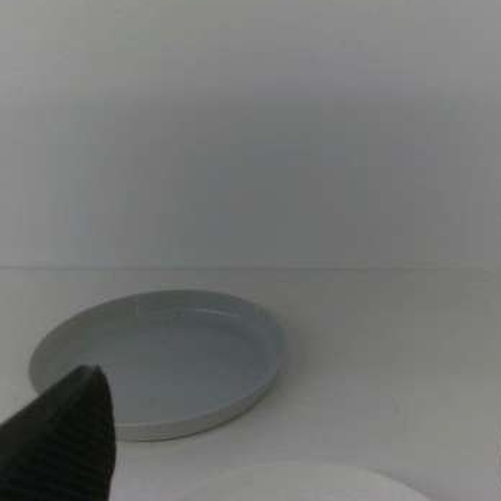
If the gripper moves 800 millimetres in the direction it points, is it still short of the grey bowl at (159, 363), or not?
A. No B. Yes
A
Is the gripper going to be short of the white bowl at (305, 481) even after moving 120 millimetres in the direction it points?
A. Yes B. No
A
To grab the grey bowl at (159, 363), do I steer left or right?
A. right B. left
B
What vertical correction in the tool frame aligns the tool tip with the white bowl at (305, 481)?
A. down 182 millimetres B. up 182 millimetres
A
